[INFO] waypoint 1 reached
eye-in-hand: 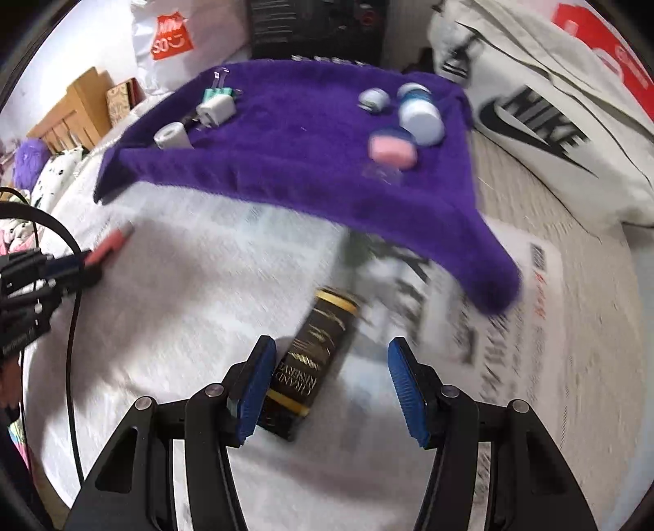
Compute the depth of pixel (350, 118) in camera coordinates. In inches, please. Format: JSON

{"result_in": 8.1}

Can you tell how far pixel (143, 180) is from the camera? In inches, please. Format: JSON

{"result_in": 7.0}

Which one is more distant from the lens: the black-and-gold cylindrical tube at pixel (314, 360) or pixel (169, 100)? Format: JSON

{"result": "pixel (169, 100)"}

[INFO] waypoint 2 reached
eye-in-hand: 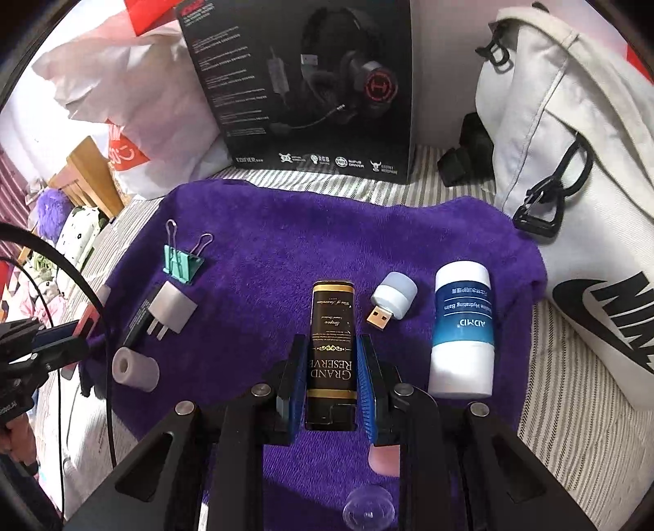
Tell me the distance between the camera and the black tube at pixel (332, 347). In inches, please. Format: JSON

{"result_in": 4.5}

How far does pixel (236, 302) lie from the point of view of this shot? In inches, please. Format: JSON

{"result_in": 7.0}

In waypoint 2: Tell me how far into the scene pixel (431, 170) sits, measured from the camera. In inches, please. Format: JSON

{"result_in": 9.3}

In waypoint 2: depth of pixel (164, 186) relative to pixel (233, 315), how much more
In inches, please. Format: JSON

{"result_in": 3.5}

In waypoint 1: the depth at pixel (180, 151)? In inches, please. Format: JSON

{"result_in": 5.6}

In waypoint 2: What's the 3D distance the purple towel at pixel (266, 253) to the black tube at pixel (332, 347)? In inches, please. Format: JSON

{"result_in": 4.3}

